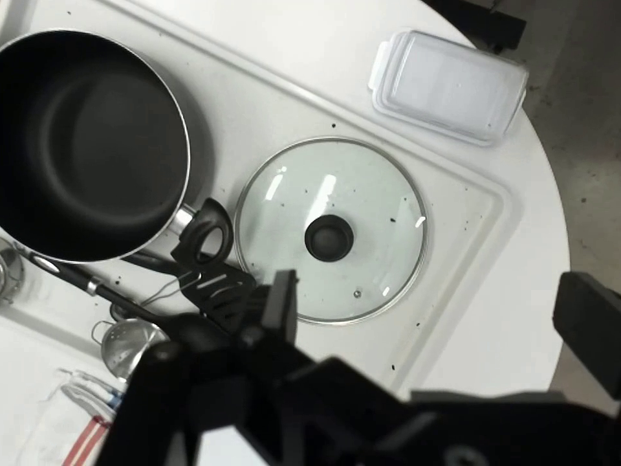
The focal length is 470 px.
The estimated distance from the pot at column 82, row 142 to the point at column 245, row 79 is 0.23 meters.
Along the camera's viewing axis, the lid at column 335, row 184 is 0.60 meters out.
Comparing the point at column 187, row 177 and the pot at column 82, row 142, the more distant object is the pot at column 82, row 142.
